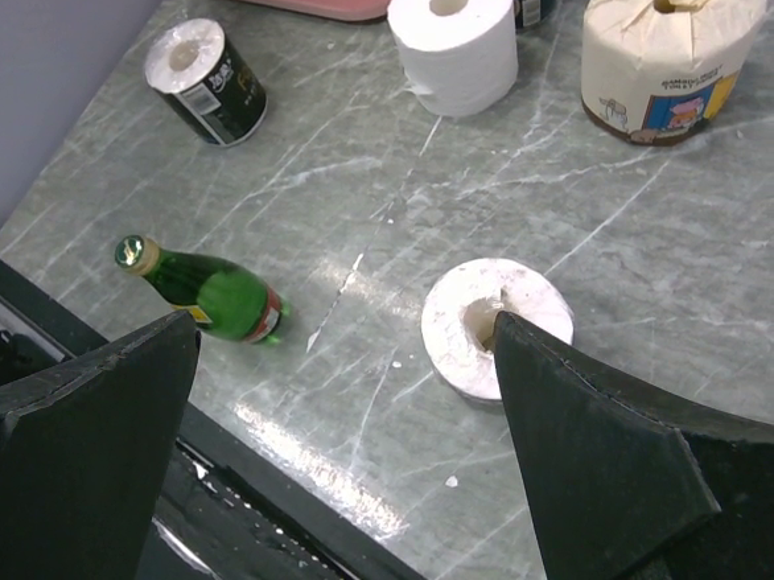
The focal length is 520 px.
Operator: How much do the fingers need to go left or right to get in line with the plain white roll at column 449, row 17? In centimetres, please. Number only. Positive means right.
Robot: +8.1
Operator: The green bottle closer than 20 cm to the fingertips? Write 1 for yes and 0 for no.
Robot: 0
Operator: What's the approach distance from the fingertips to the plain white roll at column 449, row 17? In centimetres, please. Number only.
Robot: 37.8
